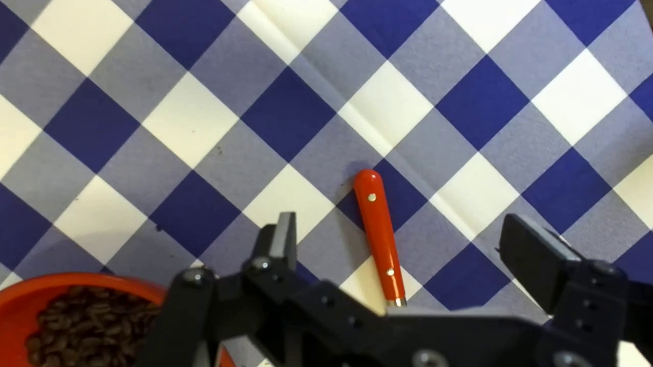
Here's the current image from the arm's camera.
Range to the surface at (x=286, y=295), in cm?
9.7 cm
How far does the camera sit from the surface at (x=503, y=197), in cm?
24.7 cm
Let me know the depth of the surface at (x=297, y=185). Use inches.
9.5 in
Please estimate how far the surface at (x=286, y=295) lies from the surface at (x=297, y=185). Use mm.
147 mm
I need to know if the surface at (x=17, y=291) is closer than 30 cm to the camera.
yes
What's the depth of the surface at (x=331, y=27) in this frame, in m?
0.227 m
